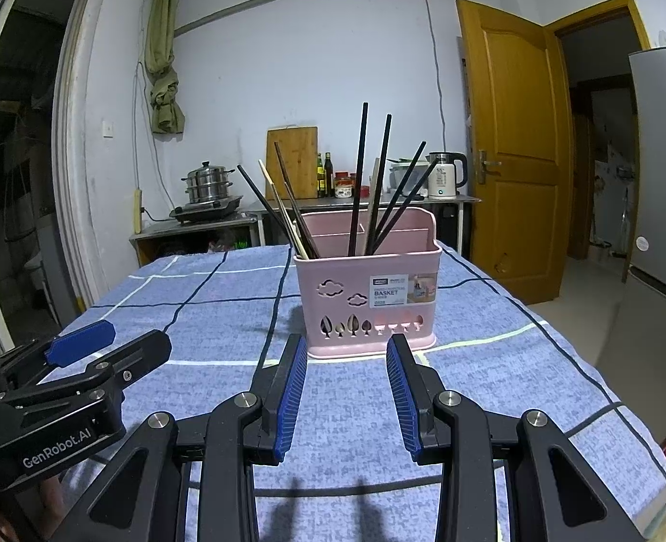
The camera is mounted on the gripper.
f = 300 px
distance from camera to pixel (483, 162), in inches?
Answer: 53.6 inches
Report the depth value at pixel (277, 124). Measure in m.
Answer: 1.620 meters
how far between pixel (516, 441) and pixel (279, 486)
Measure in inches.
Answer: 6.5 inches
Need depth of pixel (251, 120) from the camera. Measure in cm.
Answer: 160.2 centimeters
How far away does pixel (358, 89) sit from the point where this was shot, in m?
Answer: 1.557 meters
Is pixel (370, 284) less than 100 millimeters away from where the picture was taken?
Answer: No
